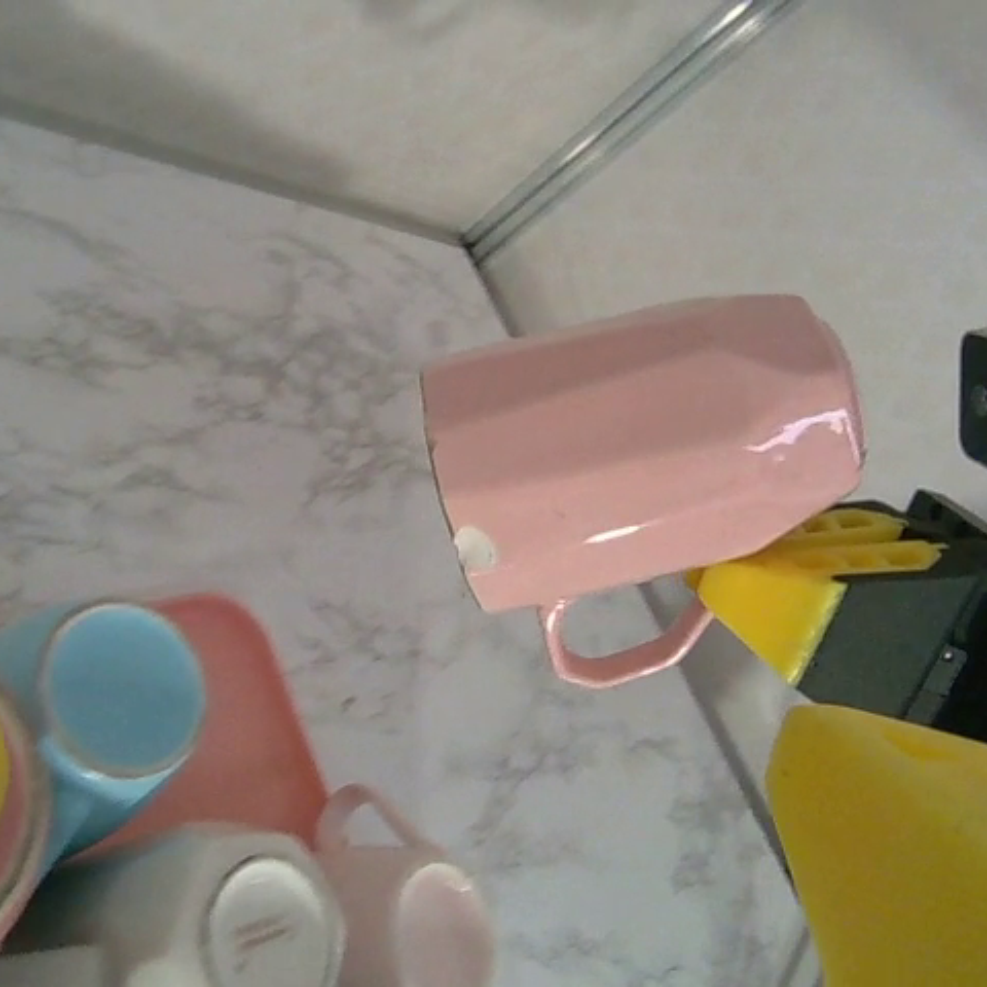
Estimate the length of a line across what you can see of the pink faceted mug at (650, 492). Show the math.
Physical span ~ 10.9 cm
Opposite edges: (453, 538), (862, 443)
Span in the image = sqrt((862 - 453)**2 + (538 - 443)**2) = 420 px
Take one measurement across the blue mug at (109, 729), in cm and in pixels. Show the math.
Physical span ~ 6.3 cm
Opposite edges: (68, 605), (135, 808)
Span in the image = sqrt((135 - 68)**2 + (808 - 605)**2) = 214 px
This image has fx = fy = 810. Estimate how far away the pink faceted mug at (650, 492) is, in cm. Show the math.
Distance from the camera = focal length * physical span / span in the image = 810 * 10.9 / 420 = 21.0 cm
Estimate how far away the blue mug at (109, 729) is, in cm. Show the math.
Distance from the camera = focal length * physical span / span in the image = 810 * 6.3 / 214 = 23.8 cm
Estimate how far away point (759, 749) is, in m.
0.785
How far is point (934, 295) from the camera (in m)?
0.670
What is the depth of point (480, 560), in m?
0.226
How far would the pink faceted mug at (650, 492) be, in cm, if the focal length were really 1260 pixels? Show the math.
Distance from the camera = focal length * physical span / span in the image = 1260 * 10.9 / 420 = 32.7 cm
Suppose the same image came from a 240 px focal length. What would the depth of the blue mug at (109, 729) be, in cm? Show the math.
Distance from the camera = focal length * physical span / span in the image = 240 * 6.3 / 214 = 7.1 cm
